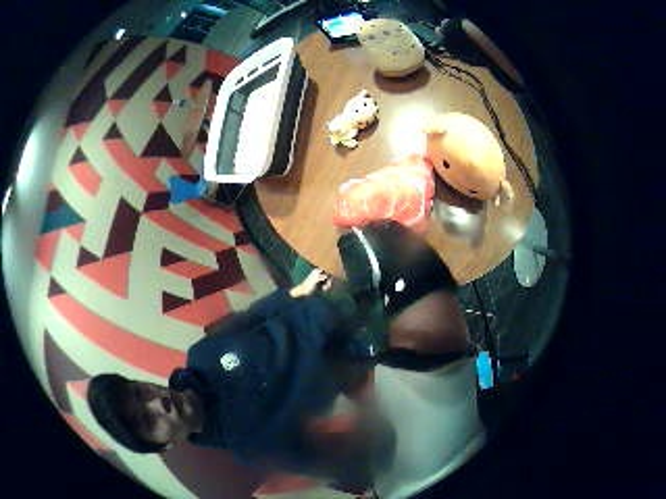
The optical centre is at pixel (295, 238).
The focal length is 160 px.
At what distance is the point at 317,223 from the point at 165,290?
4.543 feet

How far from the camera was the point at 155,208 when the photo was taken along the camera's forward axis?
1539 mm

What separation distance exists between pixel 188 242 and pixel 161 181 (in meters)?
0.987

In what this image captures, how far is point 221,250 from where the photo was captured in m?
1.776

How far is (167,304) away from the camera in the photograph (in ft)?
3.135

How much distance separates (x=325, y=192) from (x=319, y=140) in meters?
0.119

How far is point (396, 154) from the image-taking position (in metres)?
0.221

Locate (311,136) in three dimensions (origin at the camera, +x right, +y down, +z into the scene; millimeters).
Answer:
(35, -230, 323)

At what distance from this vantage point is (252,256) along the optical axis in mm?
1966

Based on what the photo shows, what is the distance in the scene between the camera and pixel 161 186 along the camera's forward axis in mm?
1660

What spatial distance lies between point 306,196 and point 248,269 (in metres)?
1.570

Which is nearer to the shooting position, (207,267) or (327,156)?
(327,156)

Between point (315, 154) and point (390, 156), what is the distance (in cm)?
15.5

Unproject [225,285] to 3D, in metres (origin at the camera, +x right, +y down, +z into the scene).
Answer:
(-0.656, 0.447, 1.407)

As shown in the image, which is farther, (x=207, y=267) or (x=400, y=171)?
(x=207, y=267)

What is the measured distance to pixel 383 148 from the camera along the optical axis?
0.232 metres

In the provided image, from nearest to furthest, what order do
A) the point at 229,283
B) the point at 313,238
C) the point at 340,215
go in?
1. the point at 340,215
2. the point at 313,238
3. the point at 229,283

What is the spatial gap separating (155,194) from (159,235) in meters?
0.656

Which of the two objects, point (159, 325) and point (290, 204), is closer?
point (290, 204)

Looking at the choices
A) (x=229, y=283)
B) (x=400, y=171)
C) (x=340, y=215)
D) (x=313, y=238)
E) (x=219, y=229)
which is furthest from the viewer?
(x=219, y=229)

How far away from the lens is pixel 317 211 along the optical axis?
33.2cm

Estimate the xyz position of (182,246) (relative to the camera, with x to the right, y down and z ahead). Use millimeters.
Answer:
(-1215, 84, 1499)

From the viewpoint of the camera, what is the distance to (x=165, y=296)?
999 millimetres
